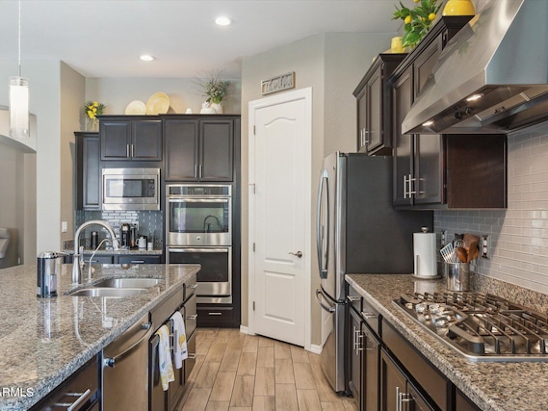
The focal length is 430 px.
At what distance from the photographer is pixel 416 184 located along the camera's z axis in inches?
101

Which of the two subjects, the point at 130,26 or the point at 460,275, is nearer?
the point at 460,275

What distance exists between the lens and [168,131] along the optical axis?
498 centimetres

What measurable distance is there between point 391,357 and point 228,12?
2.99 m

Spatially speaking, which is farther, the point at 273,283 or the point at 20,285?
the point at 273,283

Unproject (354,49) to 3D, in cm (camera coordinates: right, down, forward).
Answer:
(75, -146, 406)

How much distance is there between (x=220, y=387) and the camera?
3.26 m

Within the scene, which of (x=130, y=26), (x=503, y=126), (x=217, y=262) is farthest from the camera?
(x=217, y=262)

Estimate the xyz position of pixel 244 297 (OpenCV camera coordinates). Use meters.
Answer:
(-0.33, 1.01, 4.75)

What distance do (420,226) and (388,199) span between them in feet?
0.99

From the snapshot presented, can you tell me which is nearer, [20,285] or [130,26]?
[20,285]

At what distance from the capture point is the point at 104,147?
16.6 feet

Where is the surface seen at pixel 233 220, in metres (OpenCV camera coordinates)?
(-0.46, 0.17, 4.89)

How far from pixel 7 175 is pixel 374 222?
8.28m

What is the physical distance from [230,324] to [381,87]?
122 inches

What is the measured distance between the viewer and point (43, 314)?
176cm

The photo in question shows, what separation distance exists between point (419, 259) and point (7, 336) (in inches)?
91.6

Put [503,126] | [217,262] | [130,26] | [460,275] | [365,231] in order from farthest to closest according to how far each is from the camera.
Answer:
1. [217,262]
2. [130,26]
3. [365,231]
4. [460,275]
5. [503,126]

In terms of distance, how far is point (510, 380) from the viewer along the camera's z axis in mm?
1129

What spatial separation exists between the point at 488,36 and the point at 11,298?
2.28m

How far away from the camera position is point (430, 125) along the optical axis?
6.63ft

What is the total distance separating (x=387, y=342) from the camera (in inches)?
80.4

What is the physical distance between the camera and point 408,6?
3549 millimetres
